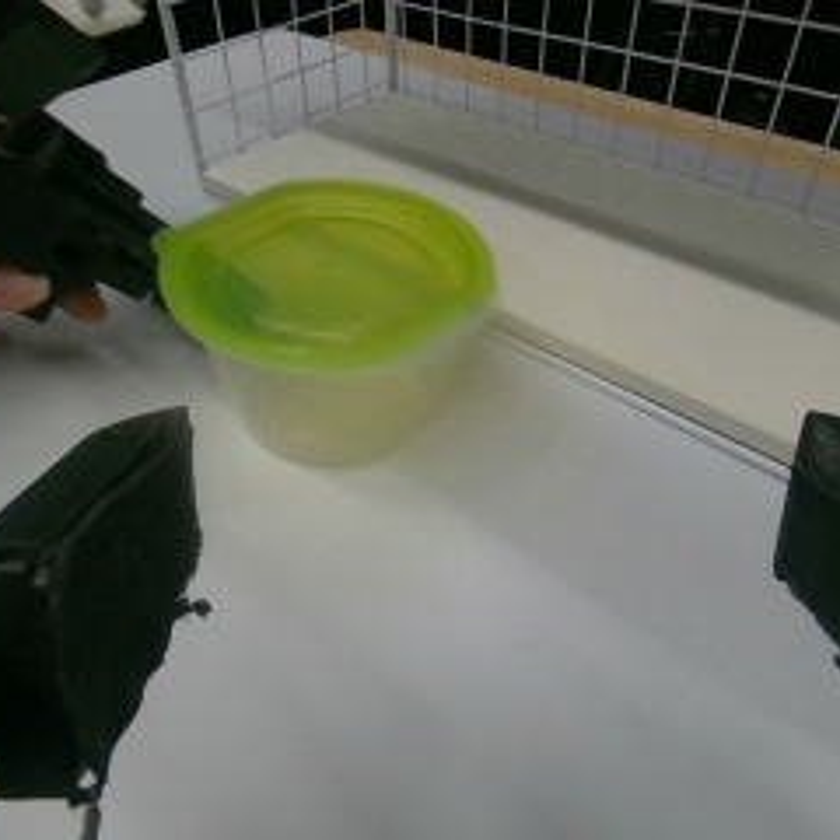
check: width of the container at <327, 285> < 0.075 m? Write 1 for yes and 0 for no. 0
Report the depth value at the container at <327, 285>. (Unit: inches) 10.8
